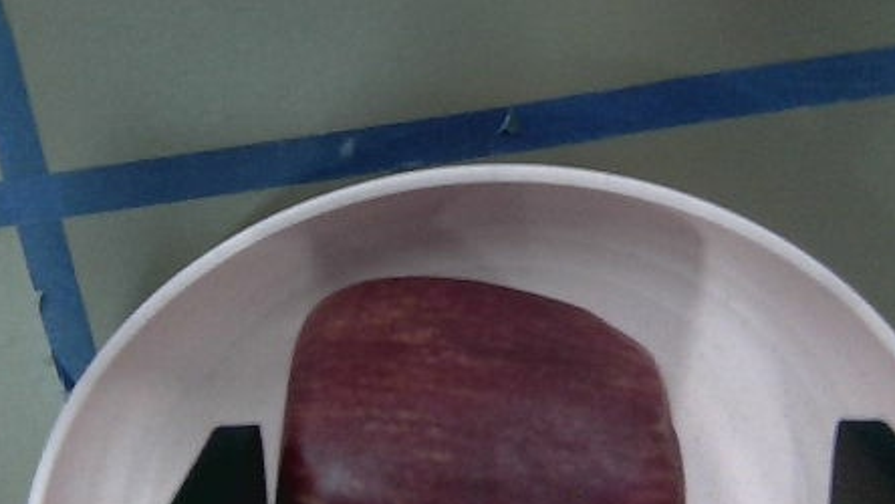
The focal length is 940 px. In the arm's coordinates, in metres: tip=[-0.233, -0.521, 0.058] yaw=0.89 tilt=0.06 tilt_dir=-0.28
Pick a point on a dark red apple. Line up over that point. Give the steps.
Dark red apple: at (482, 494)
Going straight down, the gripper lands at: (545, 449)
Offset right in the image ≈ -0.011 m
Offset up in the image ≈ 0.006 m, ignoring height (the point only appears below the landing spot because of the viewpoint)
Image right, in the arm's axes = (cos(yaw), sin(yaw)) = (cos(0.89), sin(0.89)) = (0.629, 0.777)
Image up, in the arm's axes = (-sin(yaw), cos(yaw)) = (-0.777, 0.629)
Move = offset right × image right + offset up × image up = -0.011 × (0.629, 0.777) + 0.006 × (-0.777, 0.629) = (-0.012, -0.005) m
New position = tip + move = (-0.233, -0.521) + (-0.012, -0.005) = (-0.245, -0.526) m
Distance to move = √((-0.012)² + (-0.005)²) = 0.013 m
Lined up already (within 0.02 m)? 0.013 < 0.02, so yes
